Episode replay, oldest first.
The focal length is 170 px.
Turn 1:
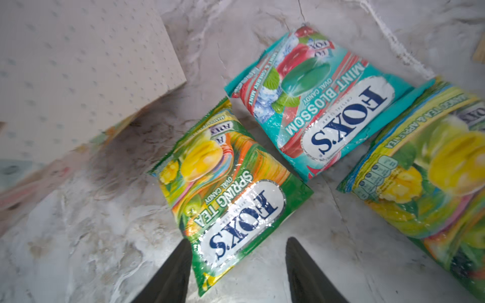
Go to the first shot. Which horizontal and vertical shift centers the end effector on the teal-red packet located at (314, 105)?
Adjust 3.0 inches to the right and 2.0 inches up.
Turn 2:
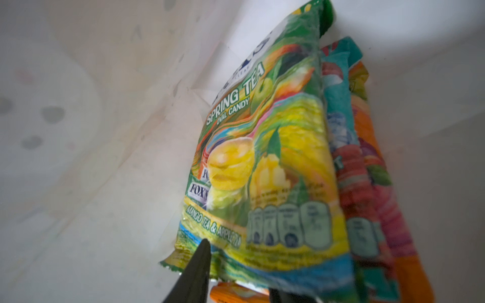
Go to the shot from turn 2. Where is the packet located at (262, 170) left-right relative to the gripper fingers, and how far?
Probably 0.4 inches to the right.
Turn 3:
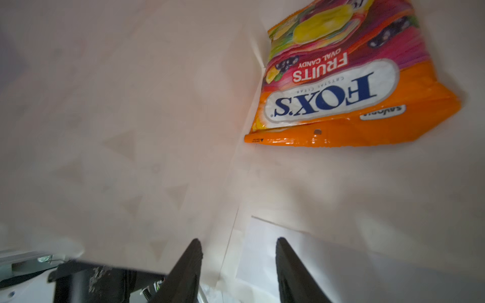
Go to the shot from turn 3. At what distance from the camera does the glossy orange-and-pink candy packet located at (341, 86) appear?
About 5.2 inches from the camera.
